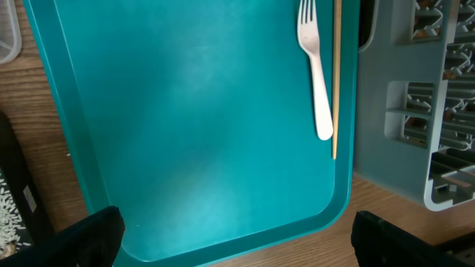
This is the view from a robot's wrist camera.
**Question:** Determine how far the end effector tips are from the wooden stick located at (335, 74).
a: 24 centimeters
b: 40 centimeters
**Answer:** a

**Question:** How far should I advance the hand so its fingertips are level with the fork located at (307, 30)?
a: 57 centimeters
b: 12 centimeters
c: 21 centimeters
d: 34 centimeters
**Answer:** c

**Question:** In order to align with the fork located at (307, 30), should the arm translate left or right?
a: right
b: left
**Answer:** a

**Question:** Would the jaws have to travel up or down in the wrist-cam image to be aimed directly at the fork located at (307, 30)?
a: up
b: down
**Answer:** a

